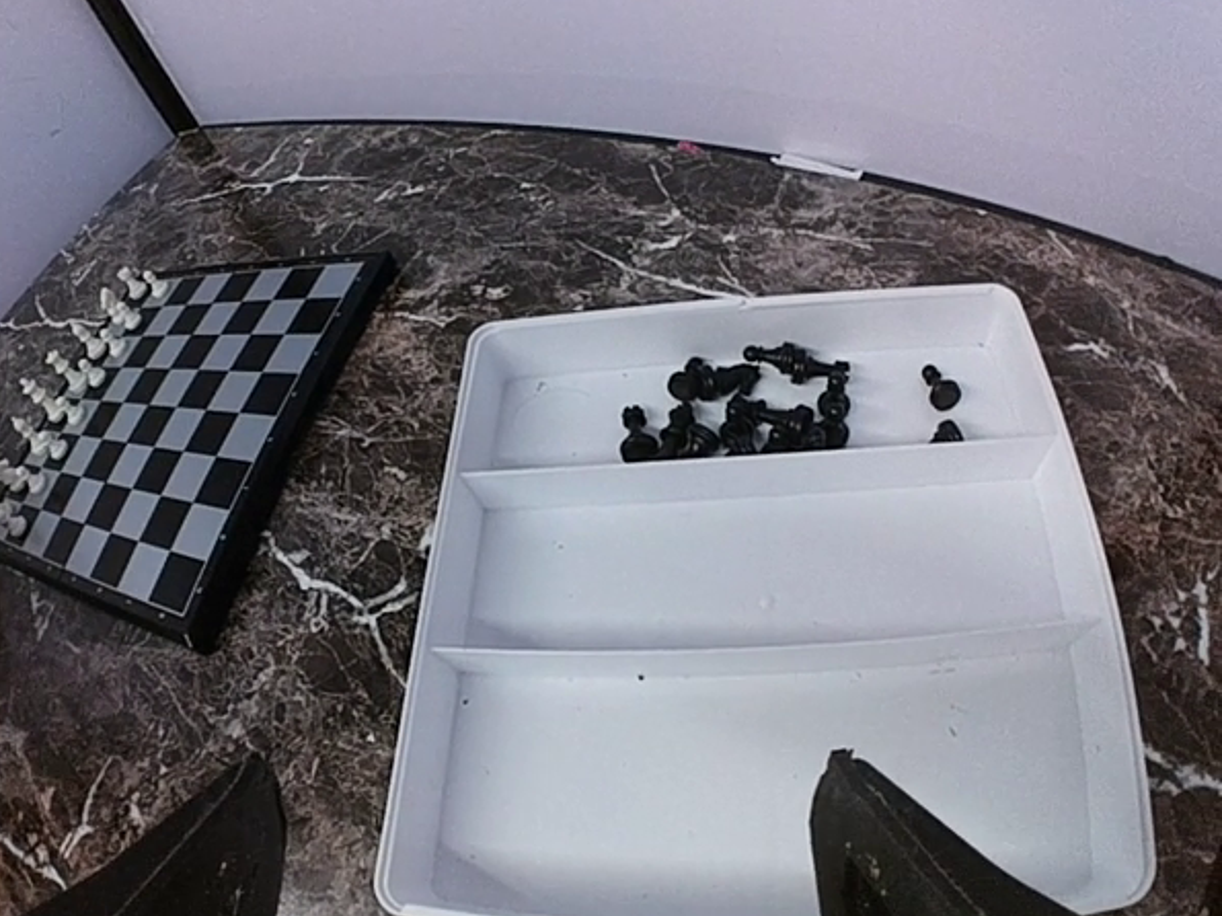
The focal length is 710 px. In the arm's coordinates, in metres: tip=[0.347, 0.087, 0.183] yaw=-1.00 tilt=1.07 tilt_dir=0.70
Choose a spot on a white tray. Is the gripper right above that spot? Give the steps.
White tray: at (908, 608)
Spot straight below the gripper: (657, 849)
Offset right in the picture ≈ 0.109 m
Offset up in the picture ≈ 0.082 m
Picture right, in the arm's axes = (cos(yaw), sin(yaw)) = (cos(-1.00), sin(-1.00)) = (0.540, -0.841)
Picture up, in the arm's axes = (-sin(yaw), cos(yaw)) = (0.841, 0.540)
Move = offset right × picture right + offset up × picture up = 0.109 × (0.540, -0.841) + 0.082 × (0.841, 0.540) = (0.128, -0.047) m
New position = tip + move = (0.347, 0.087) + (0.128, -0.047) = (0.475, 0.040) m
Distance to move = √(0.128² + (-0.047)²) = 0.136 m
Lined up (within 0.02 m)? 0.136 ≥ 0.02, so no
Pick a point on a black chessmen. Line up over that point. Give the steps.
Black chessmen: at (945, 393)
Spot straight below the gripper: (657, 849)
Offset right in the picture ≈ 0.151 m
Offset up in the picture ≈ 0.175 m
Picture right, in the arm's axes = (cos(yaw), sin(yaw)) = (cos(-1.00), sin(-1.00)) = (0.540, -0.841)
Picture up, in the arm's axes = (-sin(yaw), cos(yaw)) = (0.841, 0.540)
Move = offset right × picture right + offset up × picture up = 0.151 × (0.540, -0.841) + 0.175 × (0.841, 0.540) = (0.229, -0.032) m
New position = tip + move = (0.347, 0.087) + (0.229, -0.032) = (0.576, 0.055) m
Distance to move = √(0.229² + (-0.032)²) = 0.231 m
Lined up before moving (within 0.02 m)? 0.231 ≥ 0.02, so no
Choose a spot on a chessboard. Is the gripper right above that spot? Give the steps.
Chessboard: at (146, 512)
Spot straight below the gripper: (657, 849)
Offset right in the picture ≈ -0.288 m
Offset up in the picture ≈ 0.175 m
Picture right, in the arm's axes = (cos(yaw), sin(yaw)) = (cos(-1.00), sin(-1.00)) = (0.540, -0.841)
Picture up, in the arm's axes = (-sin(yaw), cos(yaw)) = (0.841, 0.540)
Move = offset right × picture right + offset up × picture up = -0.288 × (0.540, -0.841) + 0.175 × (0.841, 0.540) = (-0.008, 0.337) m
New position = tip + move = (0.347, 0.087) + (-0.008, 0.337) = (0.339, 0.424) m
Distance to move = √((-0.008)² + 0.337²) = 0.337 m
Lined up (within 0.02 m)? 0.337 ≥ 0.02, so no
